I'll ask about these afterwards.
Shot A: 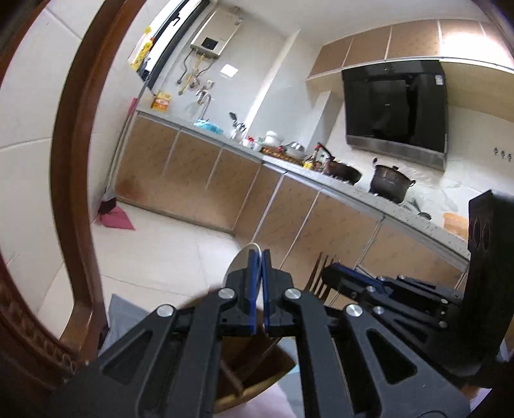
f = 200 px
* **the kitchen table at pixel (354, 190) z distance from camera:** 80.4 cm.
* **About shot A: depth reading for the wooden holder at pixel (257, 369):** 15.5 cm.
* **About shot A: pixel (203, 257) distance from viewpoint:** 128.1 cm.
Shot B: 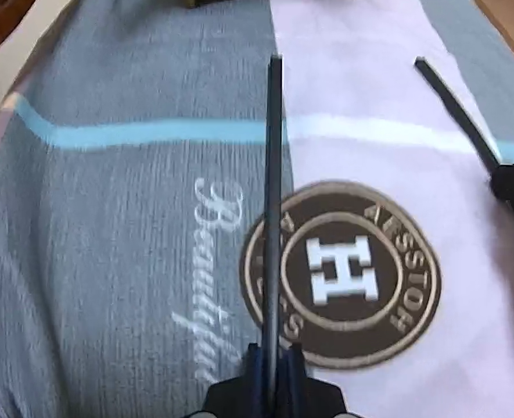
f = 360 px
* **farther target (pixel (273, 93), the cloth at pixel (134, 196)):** Pixel (273, 93).
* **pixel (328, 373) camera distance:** 12.3 cm.
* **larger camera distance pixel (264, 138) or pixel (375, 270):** Pixel (264, 138).
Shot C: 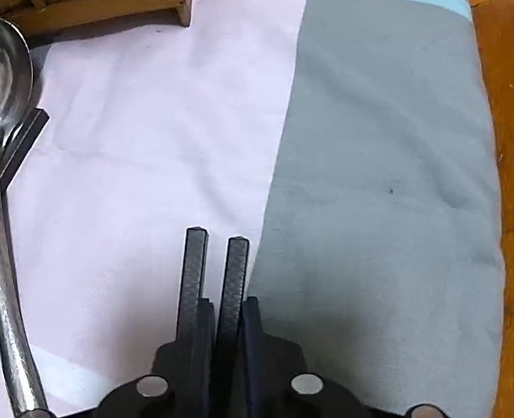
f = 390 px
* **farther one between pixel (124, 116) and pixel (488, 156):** Pixel (124, 116).
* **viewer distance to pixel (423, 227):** 12.8 cm.
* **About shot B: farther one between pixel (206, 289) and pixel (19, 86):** Pixel (19, 86).
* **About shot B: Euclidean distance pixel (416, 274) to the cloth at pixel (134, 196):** 12.9 cm.
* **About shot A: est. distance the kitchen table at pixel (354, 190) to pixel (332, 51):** 164.5 cm.
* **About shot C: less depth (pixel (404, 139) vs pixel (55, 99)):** Pixel (404, 139).
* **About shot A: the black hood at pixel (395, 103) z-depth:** 94.6 cm.
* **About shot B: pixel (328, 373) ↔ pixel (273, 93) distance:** 14.3 cm.
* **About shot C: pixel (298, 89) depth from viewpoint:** 15.0 cm.
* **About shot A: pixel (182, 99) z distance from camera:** 169.0 cm.
